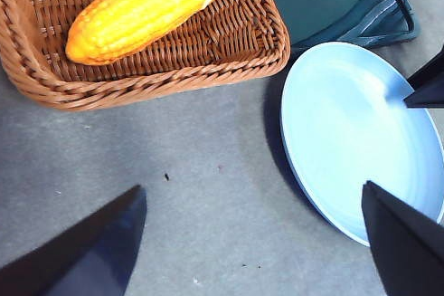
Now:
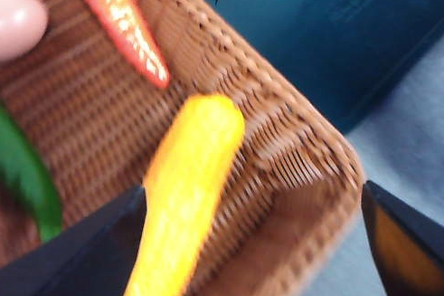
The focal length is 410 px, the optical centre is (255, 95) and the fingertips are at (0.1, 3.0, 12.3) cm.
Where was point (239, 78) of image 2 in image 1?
out of view
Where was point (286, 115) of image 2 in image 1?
out of view
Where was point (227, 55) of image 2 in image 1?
out of view
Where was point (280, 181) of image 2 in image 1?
[221, 52]
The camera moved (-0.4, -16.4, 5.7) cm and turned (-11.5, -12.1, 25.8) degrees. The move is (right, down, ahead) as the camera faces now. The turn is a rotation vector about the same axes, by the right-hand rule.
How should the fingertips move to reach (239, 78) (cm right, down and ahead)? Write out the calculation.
In image 1: out of view, so can't triangulate
Estimated depth ~ 26.8 cm
Right of the camera = (x - centre x) * depth / focal length = (239 - 255) * 26.8 / 410 = -1.0 cm
Down from the camera = (y - centre y) * depth / focal length = (78 - 95) * 26.8 / 410 = -1.1 cm
Offset = (right, down, depth) - fingertips = (-1.0, -1.1, 26.8) - (0.1, 3.0, 12.3) = (-1.1, -4.1, 14.5) cm
Would closing now pinch that exact spot? no
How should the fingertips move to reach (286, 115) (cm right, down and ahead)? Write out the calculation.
In image 1: out of view, so can't triangulate
Estimated depth ~ 25.7 cm
Right of the camera = (x - centre x) * depth / focal length = (286 - 255) * 25.7 / 410 = 1.9 cm
Down from the camera = (y - centre y) * depth / focal length = (115 - 95) * 25.7 / 410 = 1.3 cm
Offset = (right, down, depth) - fingertips = (1.9, 1.3, 25.7) - (0.1, 3.0, 12.3) = (1.8, -1.7, 13.4) cm
Would closing now pinch that exact spot? no
